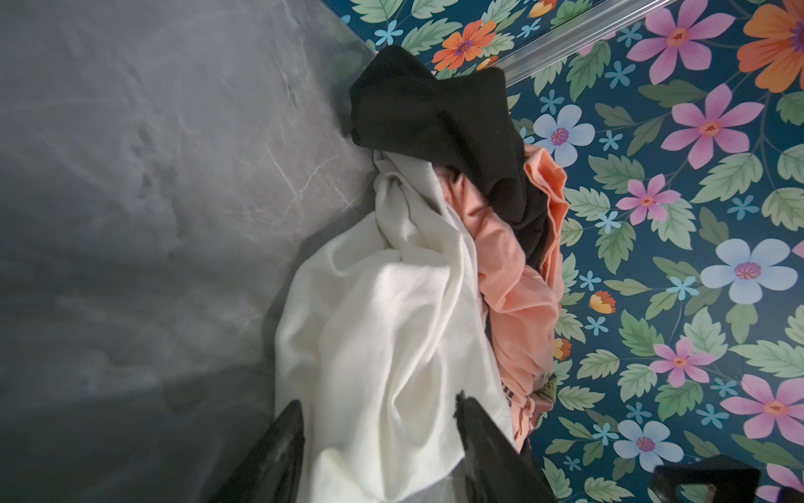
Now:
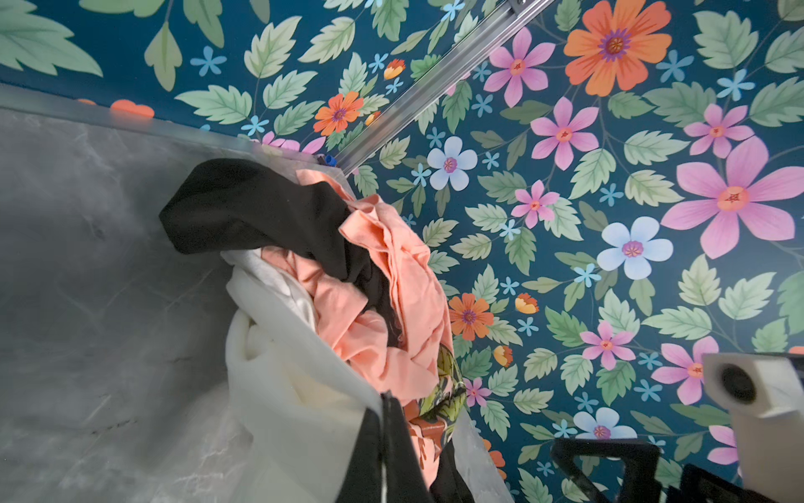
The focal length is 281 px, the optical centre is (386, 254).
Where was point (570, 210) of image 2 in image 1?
[688, 215]
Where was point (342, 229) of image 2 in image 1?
[529, 168]
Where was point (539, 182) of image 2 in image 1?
[661, 177]
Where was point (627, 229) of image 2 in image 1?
[749, 249]
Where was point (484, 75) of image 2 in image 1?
[632, 39]
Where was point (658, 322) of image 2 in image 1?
[749, 351]
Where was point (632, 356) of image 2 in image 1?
[706, 379]
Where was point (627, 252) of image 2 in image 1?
[740, 273]
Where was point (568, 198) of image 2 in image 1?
[690, 200]
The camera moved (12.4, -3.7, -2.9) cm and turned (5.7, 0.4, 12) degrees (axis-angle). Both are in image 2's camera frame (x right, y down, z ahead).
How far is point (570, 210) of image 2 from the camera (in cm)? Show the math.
In image 1: (688, 215)
Lens distortion: small
Without the rotation = (688, 215) rotated by (-5.7, -0.4, -12) degrees = (667, 183)
Disparity in x = 667 - 570 = 97 px
Pixels from centre = 667 - 386 = 281 px
Depth = (focal length * move right - pixels from centre * move ahead) / disparity = (281 * 12.4 - 281 * (-2.9)) / 97 = (3484.4 - (-814.9)) / 97 = 4299.3 / 97 = 44.3 cm
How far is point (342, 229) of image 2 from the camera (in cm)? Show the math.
In image 1: (529, 168)
Lens distortion: small
Without the rotation = (529, 168) rotated by (-5.7, -0.4, -12) degrees = (505, 171)
Disparity in x = 505 - 342 = 163 px
Pixels from centre = 505 - 386 = 119 px
Depth = (focal length * move right - pixels from centre * move ahead) / disparity = (281 * 12.4 - 119 * (-2.9)) / 163 = (3484.4 - (-345.1)) / 163 = 3829.5 / 163 = 23.5 cm
